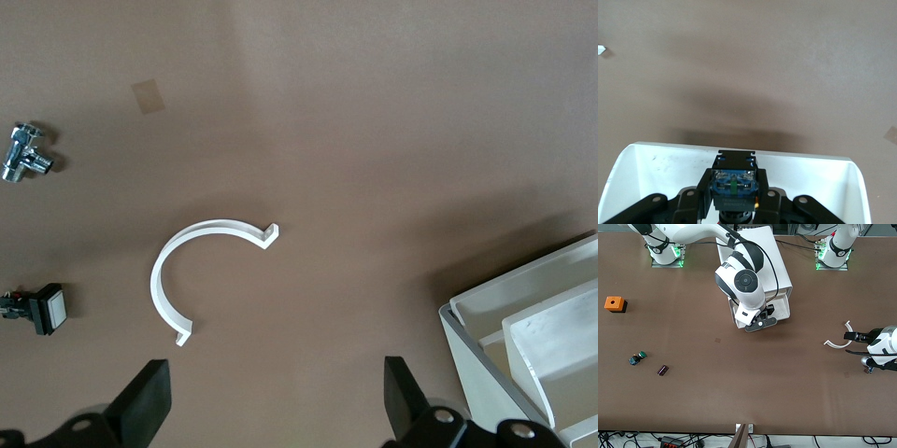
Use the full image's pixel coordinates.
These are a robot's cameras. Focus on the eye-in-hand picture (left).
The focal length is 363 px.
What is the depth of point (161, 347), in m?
0.471
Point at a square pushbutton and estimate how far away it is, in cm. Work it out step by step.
Position in the image: (43, 309)
Endpoints: (29, 291), (38, 334)
Span in pixels = sqrt((38 - 29)^2 + (334 - 291)^2) = 44 px
True span: about 4.9 cm
Depth = focal length * true span / span in pixels = 363 * 4.9 / 44 = 40.4 cm
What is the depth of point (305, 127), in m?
0.390
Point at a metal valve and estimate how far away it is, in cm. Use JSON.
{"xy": [23, 154], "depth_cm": 34.2}
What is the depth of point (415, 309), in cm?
52.0
